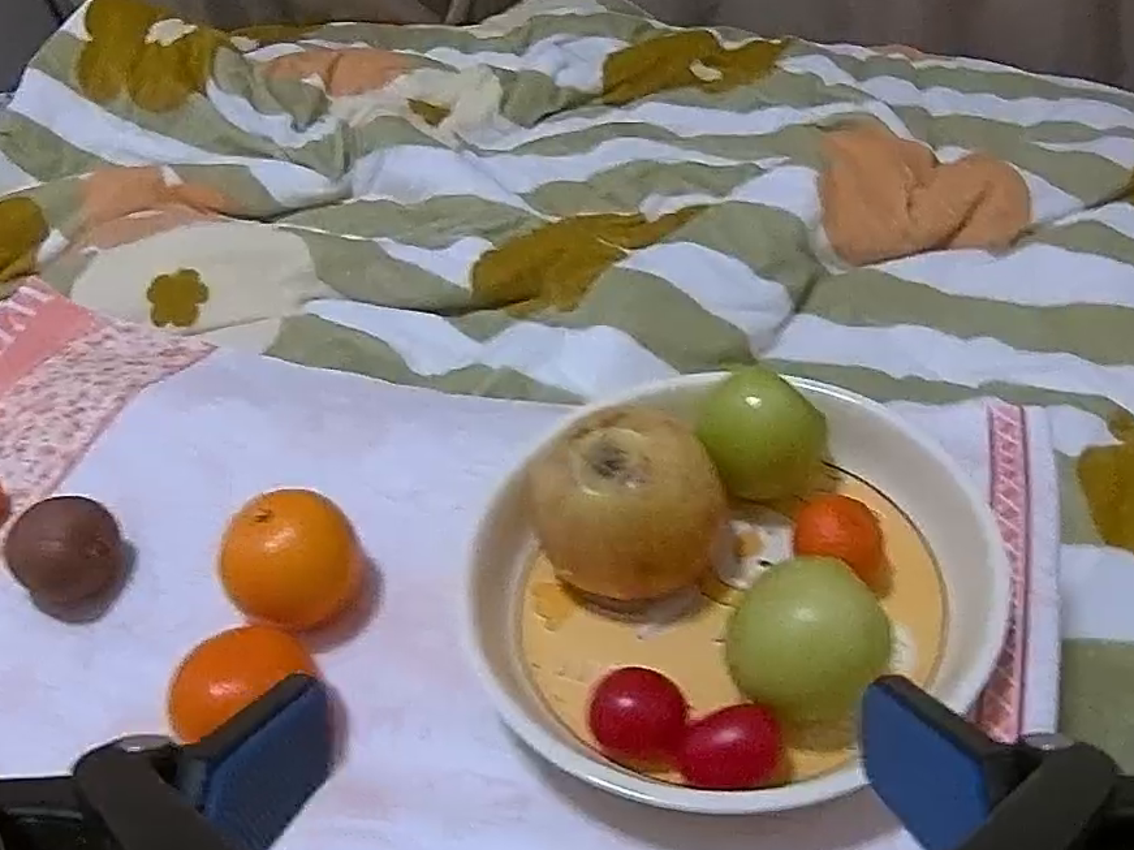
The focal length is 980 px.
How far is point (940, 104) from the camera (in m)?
1.060
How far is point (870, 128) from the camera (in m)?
0.941
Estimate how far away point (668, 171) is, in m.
0.963
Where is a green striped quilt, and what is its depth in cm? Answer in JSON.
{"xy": [706, 232], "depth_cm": 82.5}
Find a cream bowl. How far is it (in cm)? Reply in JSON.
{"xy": [966, 518], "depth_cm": 35.0}
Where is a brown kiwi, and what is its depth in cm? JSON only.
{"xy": [61, 547], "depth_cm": 38.5}
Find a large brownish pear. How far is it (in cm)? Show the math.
Position in the image: (626, 505)
Opposite edges: (593, 415), (663, 602)
Apparent size = √((663 − 593)² + (602 − 415)²) = 200 px
Physical size ≈ 7.3 cm
Distance from the camera = focal length × physical size / apparent size = 980 × 7.3 / 200 = 35.8 cm
